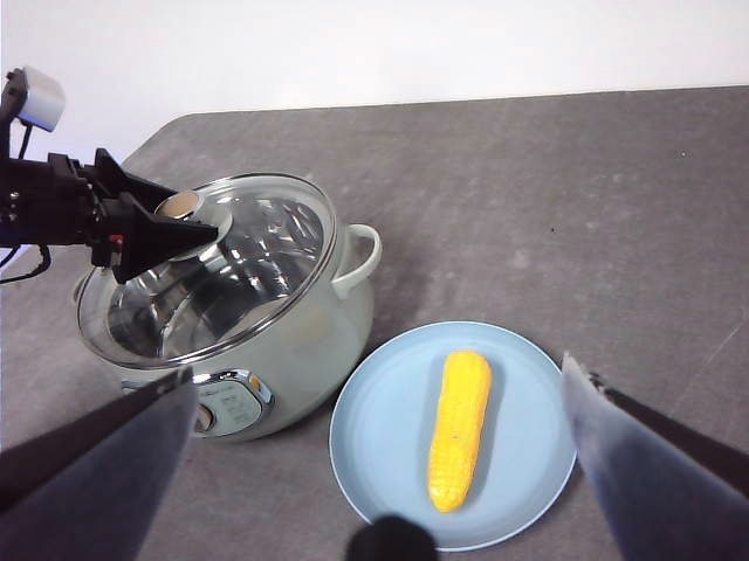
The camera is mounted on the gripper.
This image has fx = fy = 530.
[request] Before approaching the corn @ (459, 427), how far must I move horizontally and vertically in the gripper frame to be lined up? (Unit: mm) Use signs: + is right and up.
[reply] (58, -178)
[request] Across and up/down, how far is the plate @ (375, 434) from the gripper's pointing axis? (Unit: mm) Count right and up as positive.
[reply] (-7, -214)
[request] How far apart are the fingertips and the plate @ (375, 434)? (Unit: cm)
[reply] 33.4
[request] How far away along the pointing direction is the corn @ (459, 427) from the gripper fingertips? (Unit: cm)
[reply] 21.8
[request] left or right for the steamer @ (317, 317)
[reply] left
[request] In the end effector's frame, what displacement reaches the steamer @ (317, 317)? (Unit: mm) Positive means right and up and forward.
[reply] (-52, -109, 266)
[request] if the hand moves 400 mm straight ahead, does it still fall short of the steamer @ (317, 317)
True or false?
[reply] false
